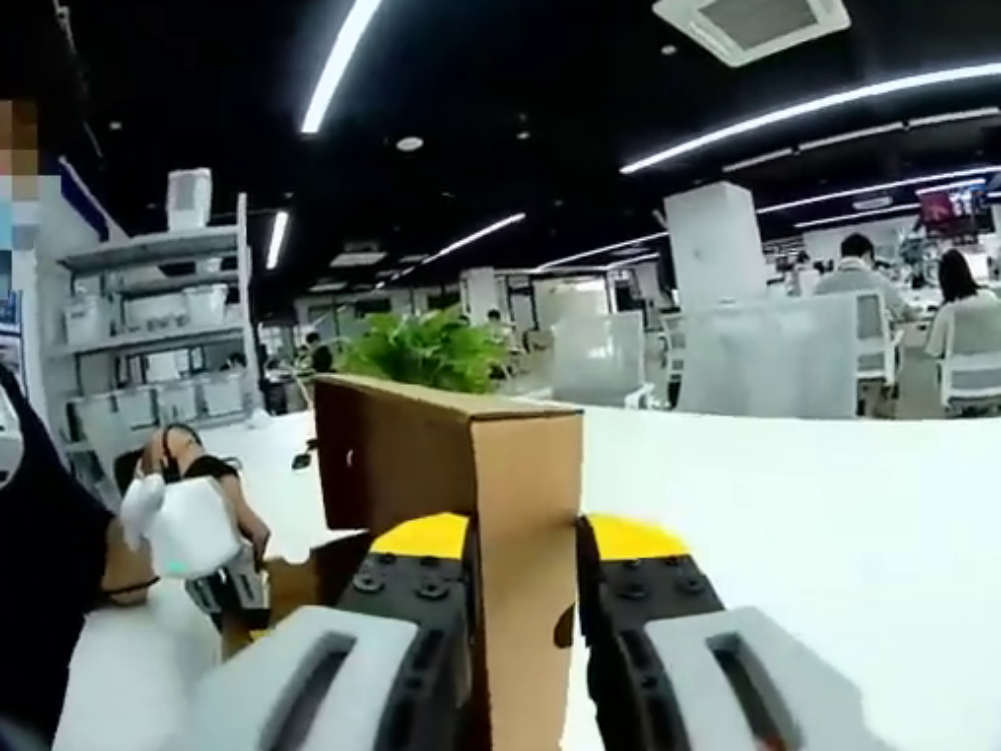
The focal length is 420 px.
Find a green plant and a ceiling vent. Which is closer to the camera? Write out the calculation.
Green plant: pixel (434, 349), depth: about 77.7 cm
Ceiling vent: pixel (749, 26), depth: about 162.7 cm
Depths: 77.7 < 162.7
Answer: green plant
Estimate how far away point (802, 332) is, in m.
0.78
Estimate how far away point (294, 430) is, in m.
1.29
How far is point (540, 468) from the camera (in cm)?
11.7
